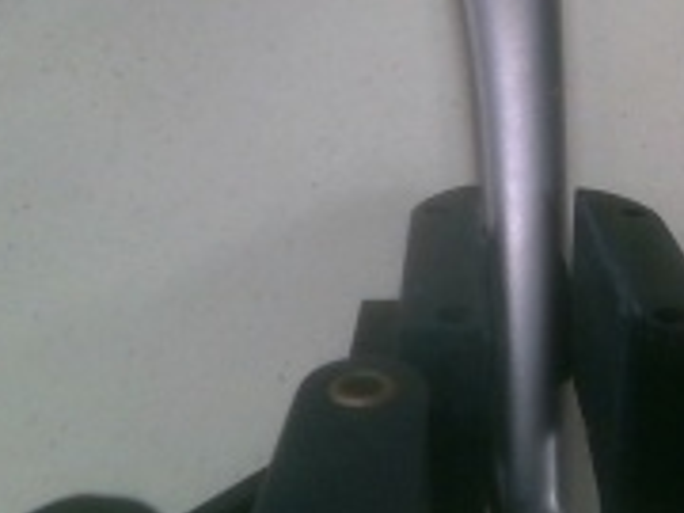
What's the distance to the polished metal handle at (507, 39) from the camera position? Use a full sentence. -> The estimated depth of the polished metal handle at (507, 39) from the camera is 10.2 cm.
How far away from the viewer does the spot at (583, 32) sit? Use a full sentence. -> As far as I can tell, the spot at (583, 32) is 12.1 cm from the camera.
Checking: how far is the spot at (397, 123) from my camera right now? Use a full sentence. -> The spot at (397, 123) lies at roughly 11.8 cm from the camera.
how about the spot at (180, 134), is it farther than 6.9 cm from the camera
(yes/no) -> yes
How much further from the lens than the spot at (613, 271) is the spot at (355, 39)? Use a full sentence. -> Along the optical axis, the spot at (355, 39) is offset behind the spot at (613, 271) by 4.2 cm.
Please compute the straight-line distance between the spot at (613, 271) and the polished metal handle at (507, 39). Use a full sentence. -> The distance of the spot at (613, 271) from the polished metal handle at (507, 39) is about 3.8 cm.
